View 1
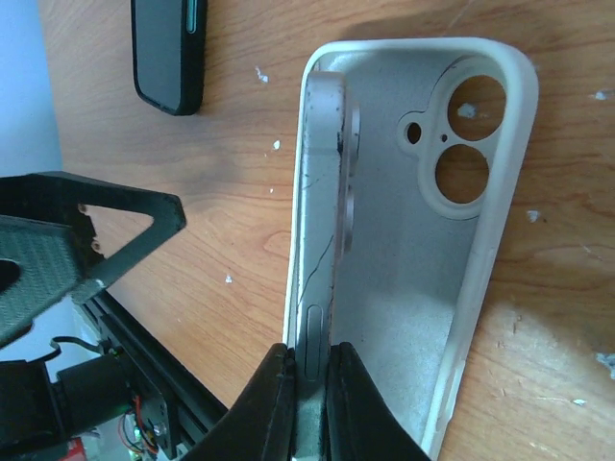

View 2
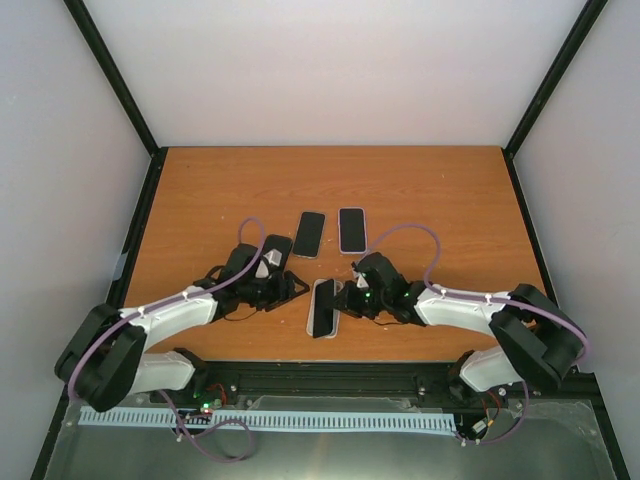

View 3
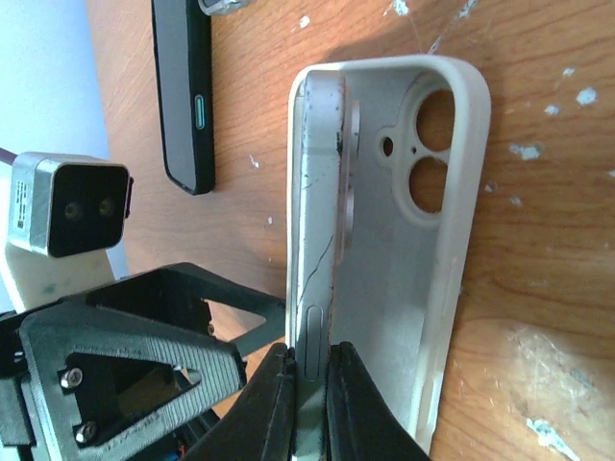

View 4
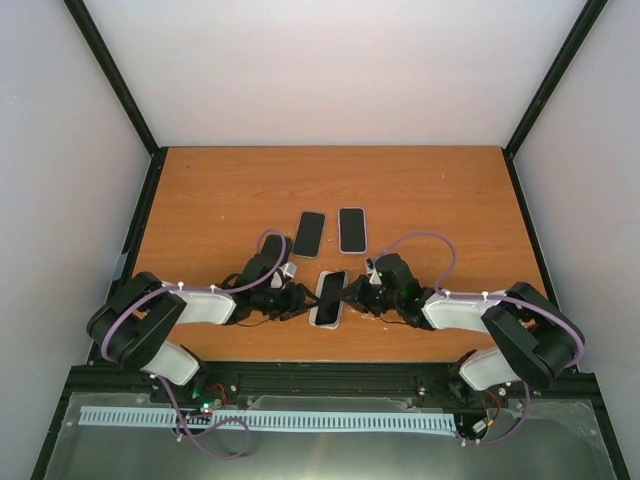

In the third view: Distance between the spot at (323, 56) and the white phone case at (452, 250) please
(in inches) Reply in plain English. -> Straight line: 3.5 inches.
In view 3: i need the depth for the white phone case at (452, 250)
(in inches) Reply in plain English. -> About 3.6 inches.
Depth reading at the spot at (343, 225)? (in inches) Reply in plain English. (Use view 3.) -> 3.3 inches, roughly.
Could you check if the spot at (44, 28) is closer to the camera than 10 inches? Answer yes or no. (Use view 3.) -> no
